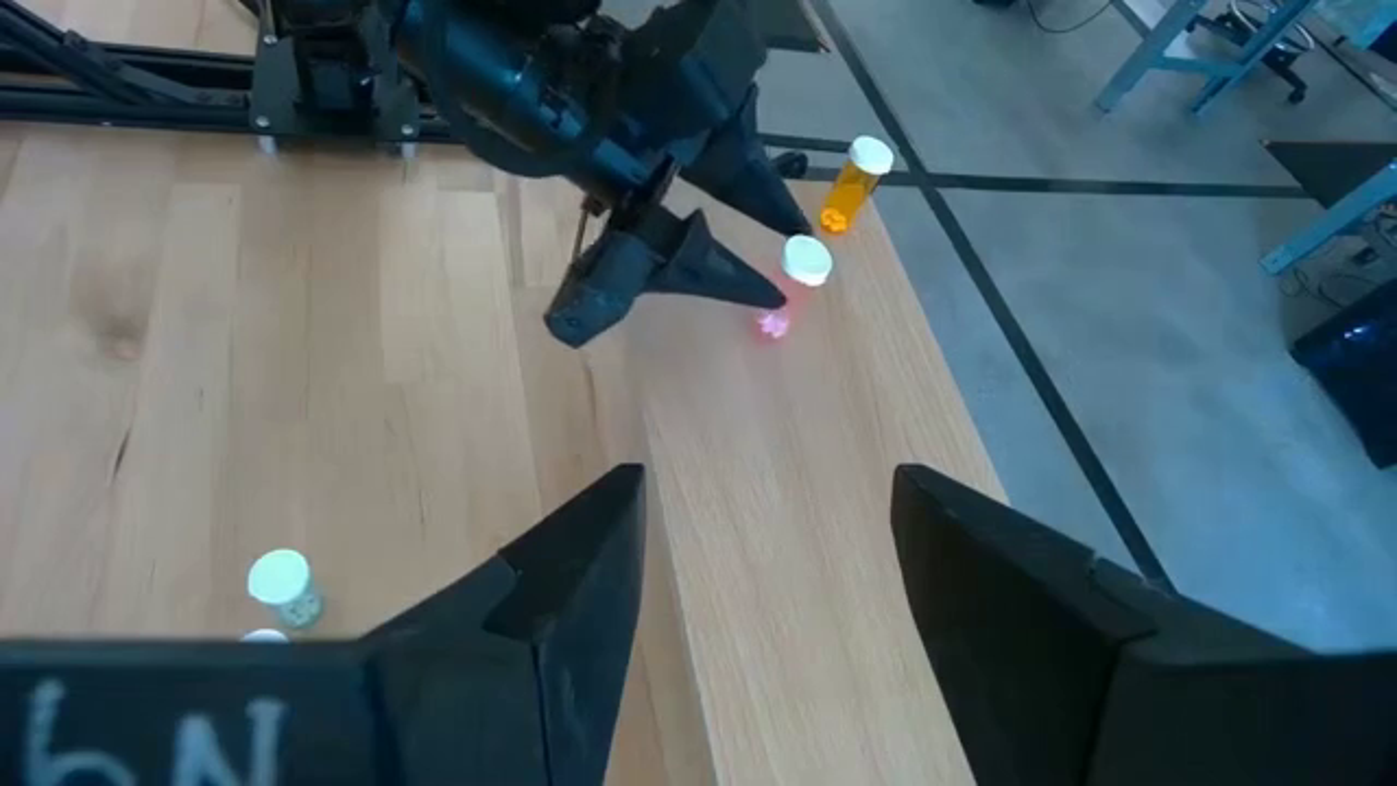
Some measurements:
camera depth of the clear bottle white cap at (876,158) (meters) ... 0.43
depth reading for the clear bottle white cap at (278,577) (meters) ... 0.35
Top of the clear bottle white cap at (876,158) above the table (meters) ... 0.21
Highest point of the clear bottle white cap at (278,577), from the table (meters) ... 0.06
